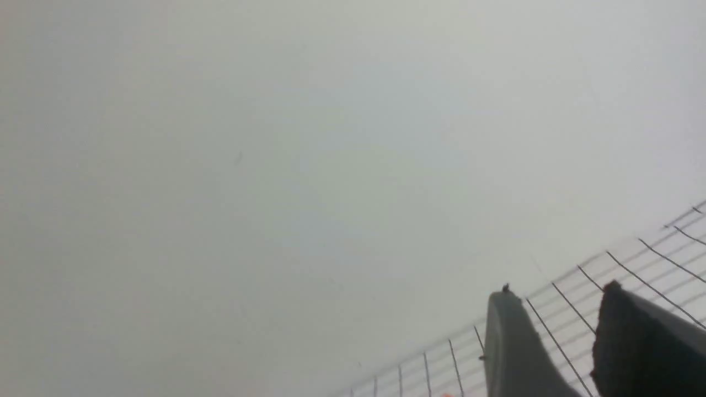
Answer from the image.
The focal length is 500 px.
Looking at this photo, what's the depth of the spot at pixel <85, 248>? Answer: 29.5 in or so.
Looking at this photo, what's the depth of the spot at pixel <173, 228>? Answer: 29.1 in or so.
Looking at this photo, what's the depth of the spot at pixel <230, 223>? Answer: 28.9 in or so.
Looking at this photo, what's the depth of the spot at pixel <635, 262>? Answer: 28.5 in or so.
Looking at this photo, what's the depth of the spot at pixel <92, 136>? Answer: 27.0 in or so.
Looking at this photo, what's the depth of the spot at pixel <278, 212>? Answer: 28.7 in or so.
